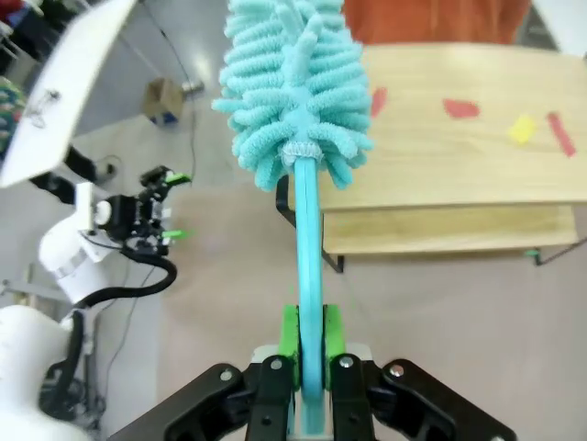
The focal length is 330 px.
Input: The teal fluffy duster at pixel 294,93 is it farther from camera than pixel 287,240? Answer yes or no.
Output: no
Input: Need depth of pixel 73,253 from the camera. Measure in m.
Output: about 0.504 metres
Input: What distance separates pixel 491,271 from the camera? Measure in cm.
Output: about 51.0 centimetres
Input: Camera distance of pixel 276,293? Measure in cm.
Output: about 65.9 centimetres
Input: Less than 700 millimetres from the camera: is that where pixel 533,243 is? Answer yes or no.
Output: yes
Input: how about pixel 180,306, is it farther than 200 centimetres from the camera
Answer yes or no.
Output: no
